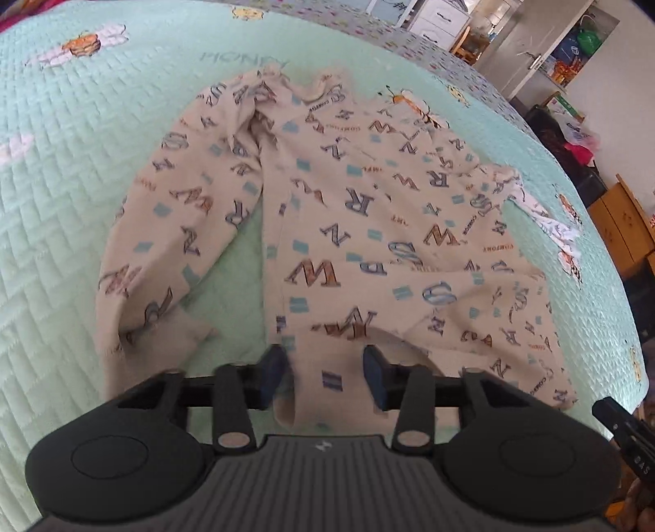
For the log: distance between pixel (345,341) and pixel (306,103)?
[A] 392 mm [B] 190 mm [C] 273 mm
-> C
Quick one: depth of pixel (331,47)?
[A] 483 mm [B] 297 mm [C] 182 mm
-> A
Pick the farther one: pixel (138,355) or pixel (352,330).
[A] pixel (138,355) [B] pixel (352,330)
-> B
Could you work out the distance between pixel (138,355) and pixel (331,47)?
[A] 353 mm [B] 113 mm [C] 200 mm [D] 624 mm
-> D
Estimate the distance between the camera and pixel (380,160).
[A] 196 mm [B] 301 mm
-> B
Is it the case that pixel (345,341) is closer to the camera than pixel (486,50)?
[A] Yes [B] No
-> A
Could you work out the distance between pixel (380,160) and pixel (352,330)?
[A] 205 mm [B] 102 mm
-> A
